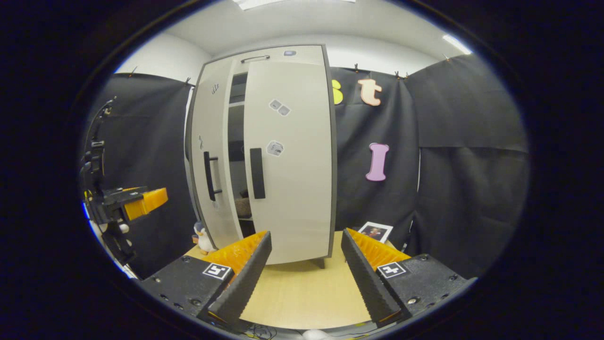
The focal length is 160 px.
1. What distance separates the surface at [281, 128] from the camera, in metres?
0.401 meters
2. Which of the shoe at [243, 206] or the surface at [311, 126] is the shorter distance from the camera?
the surface at [311, 126]
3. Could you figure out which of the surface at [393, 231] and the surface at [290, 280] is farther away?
the surface at [393, 231]
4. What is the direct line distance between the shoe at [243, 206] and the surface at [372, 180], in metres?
0.889 meters
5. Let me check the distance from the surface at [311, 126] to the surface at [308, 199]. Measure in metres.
0.251 meters
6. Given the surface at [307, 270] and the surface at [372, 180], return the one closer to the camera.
the surface at [307, 270]
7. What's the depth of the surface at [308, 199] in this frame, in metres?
0.458 meters
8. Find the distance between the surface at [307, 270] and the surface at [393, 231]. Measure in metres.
0.919 meters
